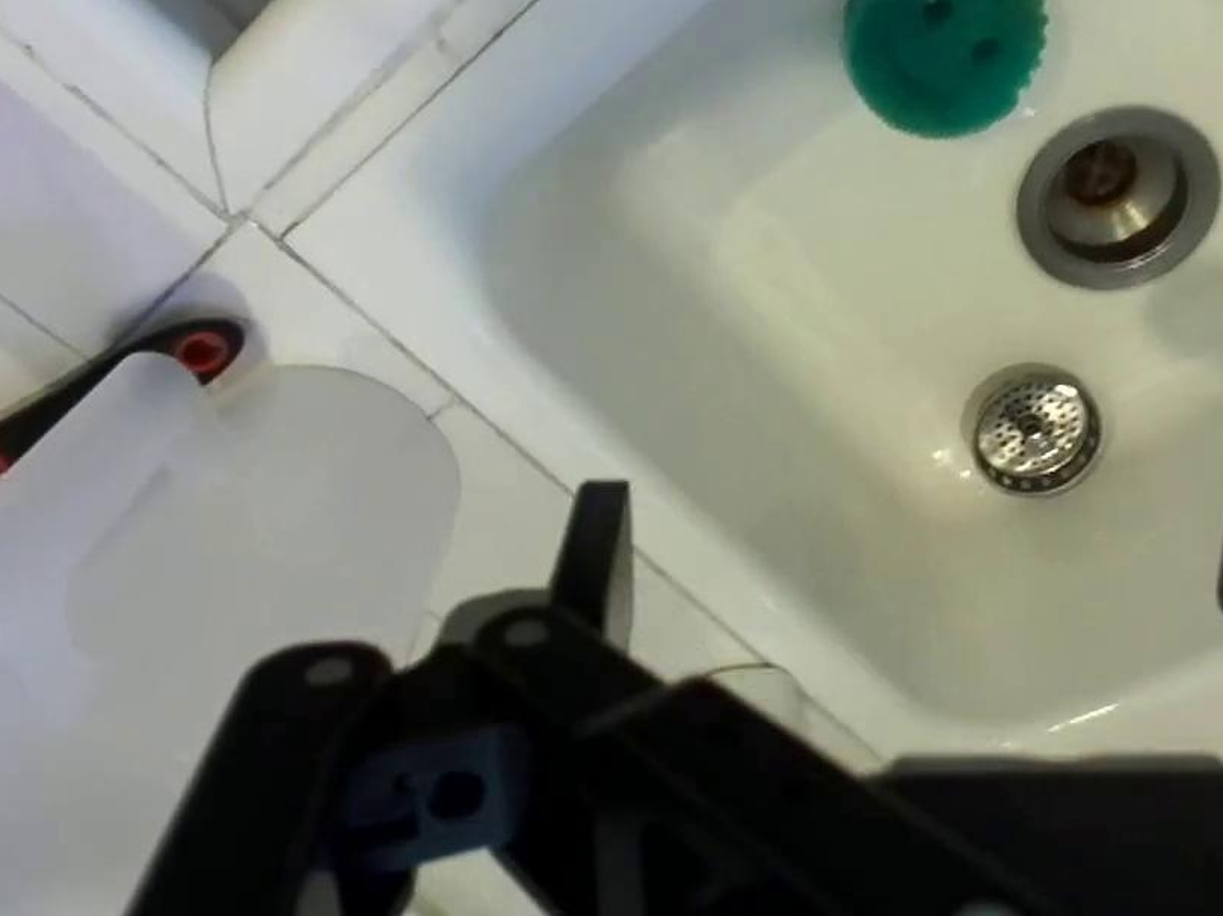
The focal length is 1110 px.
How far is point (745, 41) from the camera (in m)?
0.591
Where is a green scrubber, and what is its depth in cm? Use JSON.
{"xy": [944, 20], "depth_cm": 54.7}
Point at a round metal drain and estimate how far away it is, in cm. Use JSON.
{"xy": [1032, 430], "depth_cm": 70.5}
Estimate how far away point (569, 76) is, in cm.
40.3
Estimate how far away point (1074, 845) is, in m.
0.087
